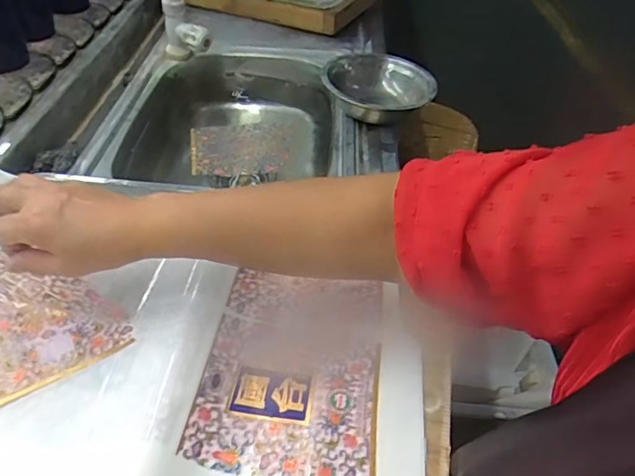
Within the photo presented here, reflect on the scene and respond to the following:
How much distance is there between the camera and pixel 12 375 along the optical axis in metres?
0.399

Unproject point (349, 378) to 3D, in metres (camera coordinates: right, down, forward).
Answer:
(0.027, 0.118, 0.411)

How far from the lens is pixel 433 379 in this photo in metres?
0.413

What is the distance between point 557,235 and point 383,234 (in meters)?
0.140

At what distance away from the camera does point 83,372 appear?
402 millimetres

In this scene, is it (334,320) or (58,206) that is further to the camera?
(334,320)

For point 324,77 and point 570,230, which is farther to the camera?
point 324,77

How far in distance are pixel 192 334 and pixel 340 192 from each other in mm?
175

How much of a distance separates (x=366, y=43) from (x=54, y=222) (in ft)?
2.519

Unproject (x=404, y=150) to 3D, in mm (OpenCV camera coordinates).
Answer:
(185, -185, 1042)

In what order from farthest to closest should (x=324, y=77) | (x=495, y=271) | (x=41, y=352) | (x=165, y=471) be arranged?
(x=324, y=77)
(x=41, y=352)
(x=165, y=471)
(x=495, y=271)

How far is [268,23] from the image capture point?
1.006m

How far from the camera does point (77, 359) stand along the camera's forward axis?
415 mm

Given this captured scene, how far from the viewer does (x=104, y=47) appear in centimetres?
78.6

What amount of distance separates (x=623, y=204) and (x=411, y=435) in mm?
234

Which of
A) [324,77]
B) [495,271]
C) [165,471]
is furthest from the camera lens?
[324,77]

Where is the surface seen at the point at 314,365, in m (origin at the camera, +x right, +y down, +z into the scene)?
(-0.003, 0.110, 0.422)

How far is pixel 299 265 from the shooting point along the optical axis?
39.7 centimetres

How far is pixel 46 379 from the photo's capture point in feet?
1.310

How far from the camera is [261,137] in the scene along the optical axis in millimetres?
759

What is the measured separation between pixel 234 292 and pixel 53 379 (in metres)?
0.165

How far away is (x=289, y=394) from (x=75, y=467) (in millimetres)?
161
